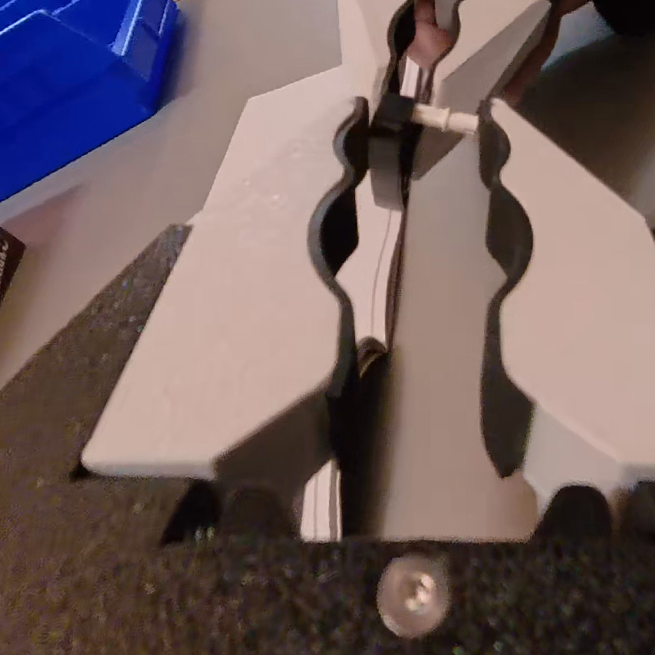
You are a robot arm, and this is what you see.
How far back from the lens is point x=148, y=105? (in centimetres)
44.7 cm
Where along the depth axis is point x=422, y=261, counting from the camera? (in centimetres)
24.6 cm
point x=130, y=551 or point x=215, y=252 nearer to camera
point x=130, y=551
